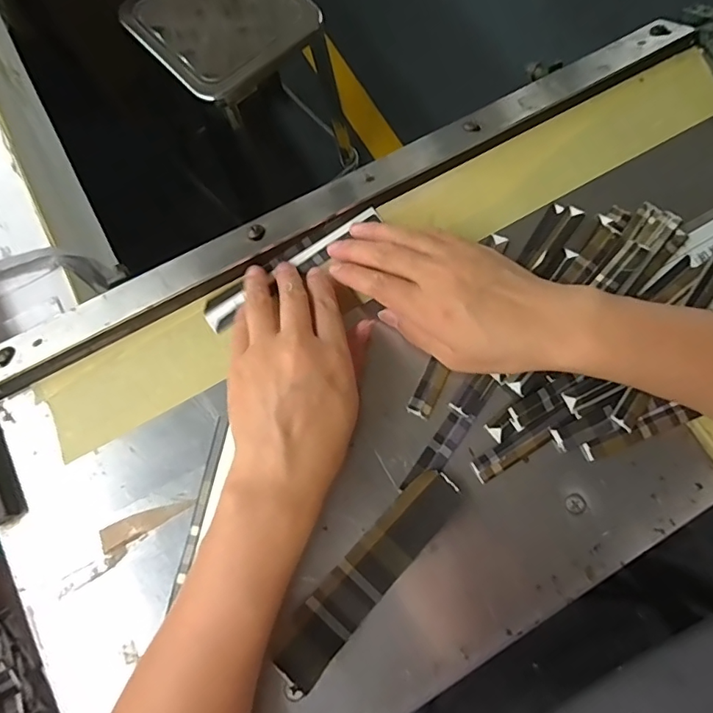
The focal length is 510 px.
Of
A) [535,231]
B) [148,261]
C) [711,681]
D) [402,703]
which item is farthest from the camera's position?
[148,261]

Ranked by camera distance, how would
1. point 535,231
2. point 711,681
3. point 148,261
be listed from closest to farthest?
1. point 711,681
2. point 535,231
3. point 148,261

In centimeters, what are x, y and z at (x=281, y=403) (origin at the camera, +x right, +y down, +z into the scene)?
(-4.1, 2.5, 27.9)

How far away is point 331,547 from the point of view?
31.6 cm

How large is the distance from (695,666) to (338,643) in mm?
183

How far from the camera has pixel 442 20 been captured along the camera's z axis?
141.7 cm

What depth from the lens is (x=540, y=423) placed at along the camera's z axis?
1.075ft

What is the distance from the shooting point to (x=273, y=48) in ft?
2.921

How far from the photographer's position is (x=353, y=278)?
33.3 centimetres

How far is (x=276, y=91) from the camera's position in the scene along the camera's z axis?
4.049 feet

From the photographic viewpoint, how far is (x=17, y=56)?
708 millimetres

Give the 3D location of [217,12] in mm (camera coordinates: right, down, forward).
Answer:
(-244, -604, 874)

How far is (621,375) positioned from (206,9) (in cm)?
94.7

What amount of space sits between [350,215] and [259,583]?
246mm

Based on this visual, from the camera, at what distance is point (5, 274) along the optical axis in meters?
0.482

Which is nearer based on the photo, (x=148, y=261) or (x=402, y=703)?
(x=402, y=703)

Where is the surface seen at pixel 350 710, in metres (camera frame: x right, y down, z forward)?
(-0.003, 0.199, 0.293)

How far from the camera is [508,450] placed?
32.5 cm

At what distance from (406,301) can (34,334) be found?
25.3 cm

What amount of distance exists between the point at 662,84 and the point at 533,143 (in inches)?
4.82

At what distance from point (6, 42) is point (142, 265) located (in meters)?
0.734

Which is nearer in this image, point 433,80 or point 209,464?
point 209,464

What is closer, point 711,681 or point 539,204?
point 711,681
